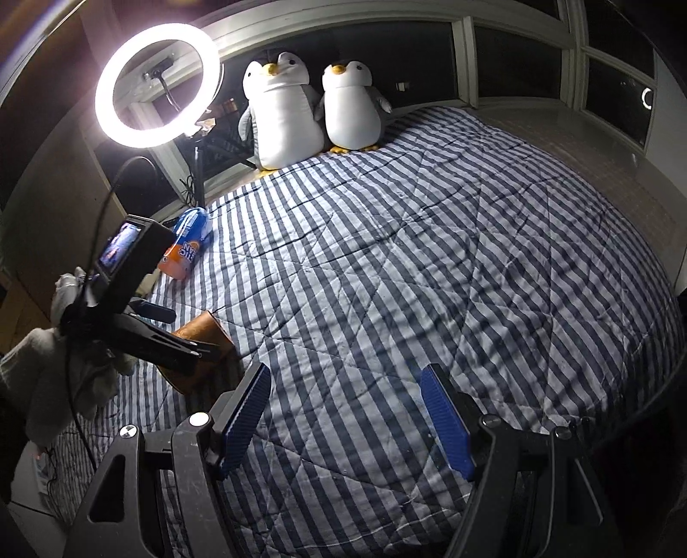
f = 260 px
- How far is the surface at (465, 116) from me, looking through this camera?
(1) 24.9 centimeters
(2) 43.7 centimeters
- (2) 43.7 centimeters
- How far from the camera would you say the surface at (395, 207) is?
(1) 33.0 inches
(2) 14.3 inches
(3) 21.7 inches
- (2) 14.3 inches
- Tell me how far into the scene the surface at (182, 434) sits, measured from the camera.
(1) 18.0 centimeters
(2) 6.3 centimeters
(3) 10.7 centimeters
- (2) 6.3 centimeters
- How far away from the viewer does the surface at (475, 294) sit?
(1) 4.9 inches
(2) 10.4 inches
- (2) 10.4 inches
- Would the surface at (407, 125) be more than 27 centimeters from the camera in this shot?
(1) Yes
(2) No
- (1) Yes
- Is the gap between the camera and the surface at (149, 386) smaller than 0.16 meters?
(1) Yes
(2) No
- (2) No
